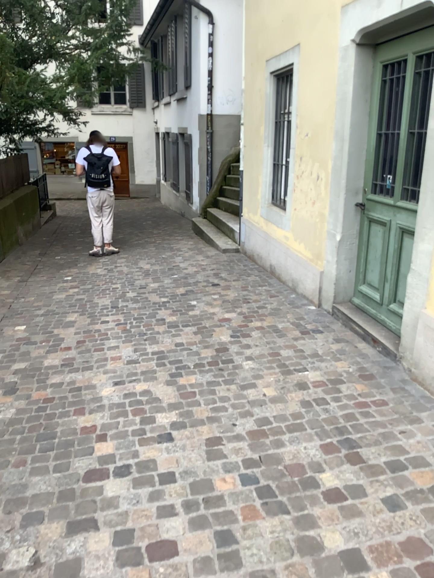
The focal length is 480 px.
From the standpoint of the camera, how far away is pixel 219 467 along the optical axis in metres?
2.16

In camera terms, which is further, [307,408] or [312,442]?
[307,408]

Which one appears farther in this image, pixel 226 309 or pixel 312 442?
pixel 226 309

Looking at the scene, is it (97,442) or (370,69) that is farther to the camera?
(370,69)

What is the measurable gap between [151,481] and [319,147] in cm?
309

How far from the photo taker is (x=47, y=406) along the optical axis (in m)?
2.79

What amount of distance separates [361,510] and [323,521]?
0.55 ft

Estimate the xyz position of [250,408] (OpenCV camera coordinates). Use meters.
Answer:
(0.19, 0.70, 2.64)

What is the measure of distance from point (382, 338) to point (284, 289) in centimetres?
154

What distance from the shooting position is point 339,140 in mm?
3748

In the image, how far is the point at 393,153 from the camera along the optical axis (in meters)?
3.30

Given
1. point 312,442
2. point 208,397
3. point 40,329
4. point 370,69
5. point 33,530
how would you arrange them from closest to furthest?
1. point 33,530
2. point 312,442
3. point 208,397
4. point 370,69
5. point 40,329

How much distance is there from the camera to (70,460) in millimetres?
2275

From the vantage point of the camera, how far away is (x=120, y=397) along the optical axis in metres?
2.85

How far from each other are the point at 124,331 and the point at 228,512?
219 cm

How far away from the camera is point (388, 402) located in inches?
104

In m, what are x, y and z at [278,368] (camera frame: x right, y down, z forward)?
(0.41, 0.56, 3.13)

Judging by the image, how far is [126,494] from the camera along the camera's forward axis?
79.7 inches

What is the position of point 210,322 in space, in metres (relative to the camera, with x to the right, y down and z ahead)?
(-0.05, 0.34, 3.97)

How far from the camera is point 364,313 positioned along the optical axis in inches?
151

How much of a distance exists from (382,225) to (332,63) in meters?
1.33

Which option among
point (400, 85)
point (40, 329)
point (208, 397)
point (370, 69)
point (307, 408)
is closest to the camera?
point (307, 408)

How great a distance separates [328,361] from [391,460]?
1080 millimetres
